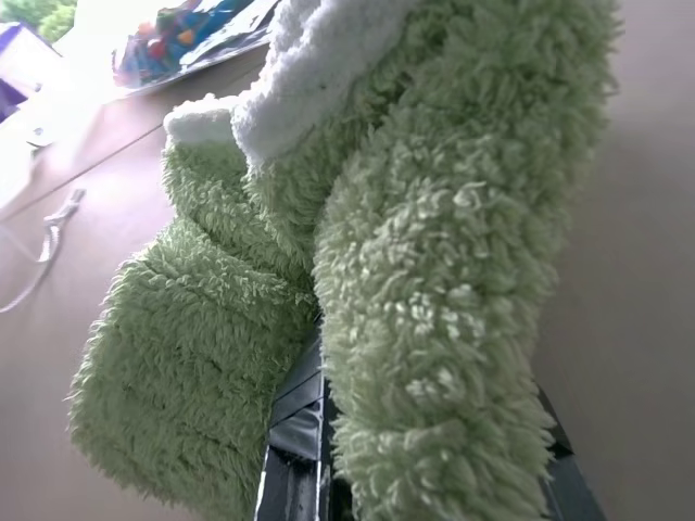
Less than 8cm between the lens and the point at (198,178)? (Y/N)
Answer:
N
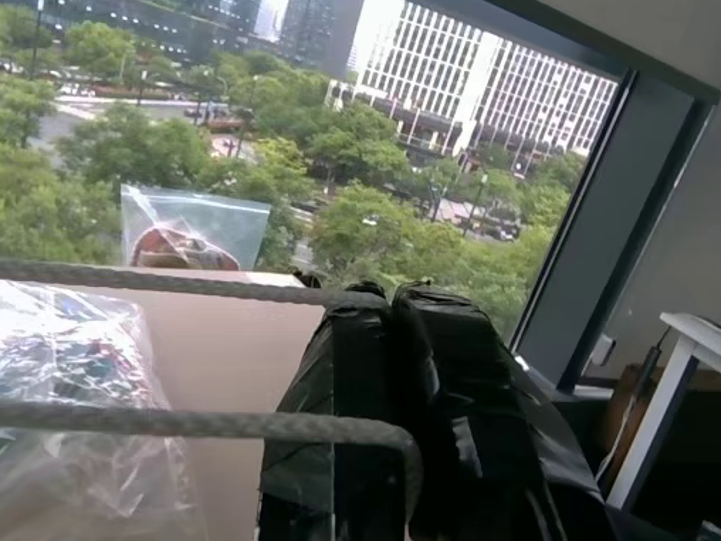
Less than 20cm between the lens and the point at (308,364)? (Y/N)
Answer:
Y
